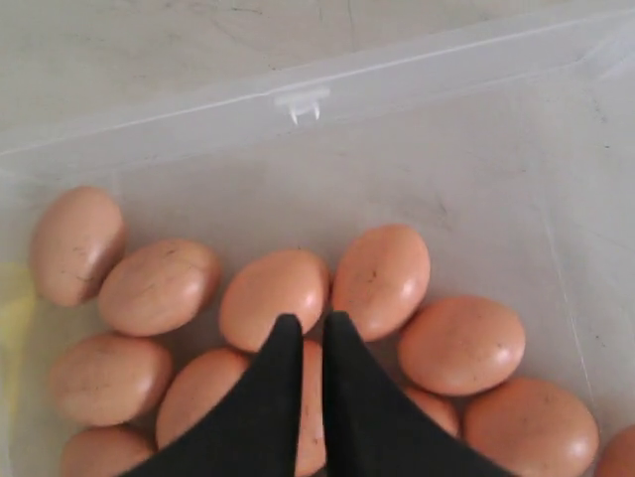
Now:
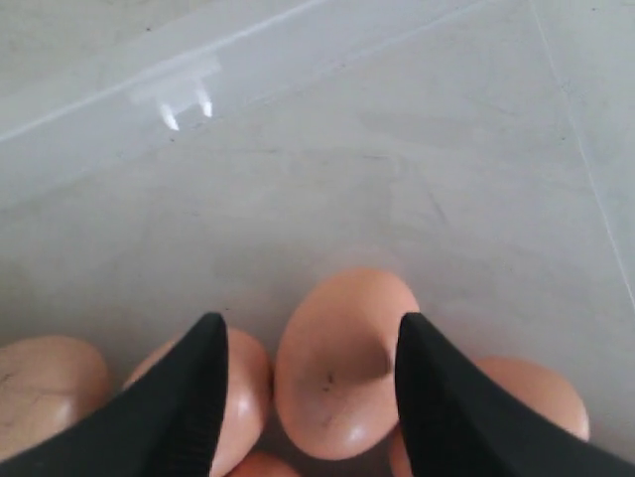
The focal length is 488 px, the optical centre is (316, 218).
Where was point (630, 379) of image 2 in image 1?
[555, 337]
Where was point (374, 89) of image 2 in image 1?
[414, 131]
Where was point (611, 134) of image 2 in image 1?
[557, 181]
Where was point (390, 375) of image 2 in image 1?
[409, 282]
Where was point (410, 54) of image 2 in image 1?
[439, 113]
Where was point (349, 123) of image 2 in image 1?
[395, 148]
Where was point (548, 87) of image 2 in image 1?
[521, 147]
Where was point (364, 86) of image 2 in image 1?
[408, 128]
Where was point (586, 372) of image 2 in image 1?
[527, 329]
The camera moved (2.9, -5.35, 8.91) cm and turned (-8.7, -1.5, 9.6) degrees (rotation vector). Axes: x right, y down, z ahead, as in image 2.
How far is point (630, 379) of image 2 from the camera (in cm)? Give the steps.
Match in image 1: (555, 337)
Lens distortion: small
Corrected for the turn = (555, 337) rotated by (8.7, 1.5, -9.6) degrees = (577, 220)
Shift in y = 220 - 379 = -159 px
Pixels from centre = 220 - 218 = 2 px
Depth = (focal length × move down - pixels from centre × move ahead) / shift = (488 × (-5.35) - 2 × 8.91) / (-159) = (-2610.8 - 17.82) / (-159) = -2628.62 / (-159) = 16.5 cm
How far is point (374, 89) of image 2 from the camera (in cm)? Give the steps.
Match in image 1: (414, 131)
Lens distortion: small
Corrected for the turn = (414, 131) rotated by (8.7, 1.5, -9.6) degrees = (409, 34)
Shift in y = 34 - 89 = -55 px
Pixels from centre = 34 - 218 = -184 px
Depth = (focal length × move down - pixels from centre × move ahead) / shift = (488 × (-5.35) - (-184) × 8.91) / (-55) = (-2610.8 - (-1639.44)) / (-55) = -971.36 / (-55) = 17.7 cm
